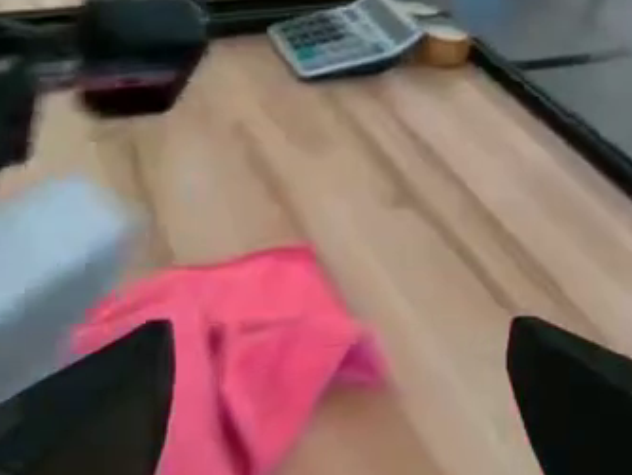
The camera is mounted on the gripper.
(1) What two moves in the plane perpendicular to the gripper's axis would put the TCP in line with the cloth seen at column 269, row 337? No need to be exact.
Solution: 29 mm left; 133 mm down
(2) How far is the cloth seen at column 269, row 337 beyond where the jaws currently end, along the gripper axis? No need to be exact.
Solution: roughly 239 mm
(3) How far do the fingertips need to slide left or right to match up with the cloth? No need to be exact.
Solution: 29 mm left
